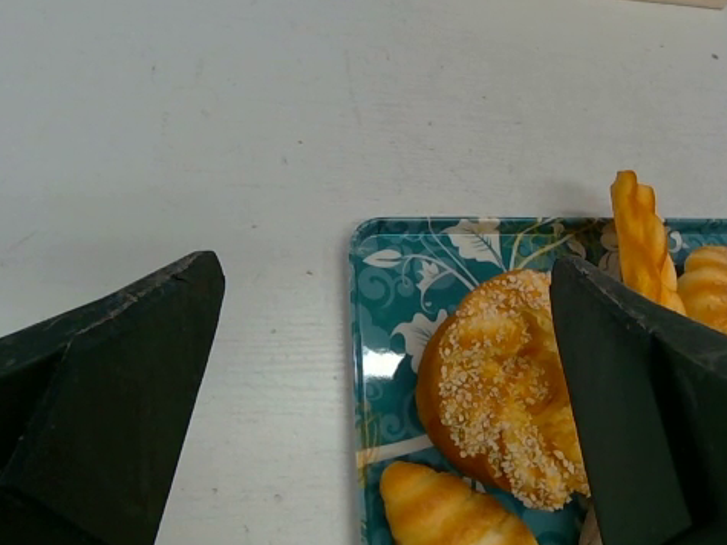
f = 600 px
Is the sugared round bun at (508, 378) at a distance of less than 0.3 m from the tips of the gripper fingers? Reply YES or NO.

YES

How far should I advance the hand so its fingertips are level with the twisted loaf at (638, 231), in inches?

about 5.5 in

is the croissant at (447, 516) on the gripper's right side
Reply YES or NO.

YES

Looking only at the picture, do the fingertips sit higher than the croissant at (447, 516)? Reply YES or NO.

YES

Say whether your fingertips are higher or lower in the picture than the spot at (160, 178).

lower

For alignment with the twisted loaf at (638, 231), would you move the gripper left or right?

right

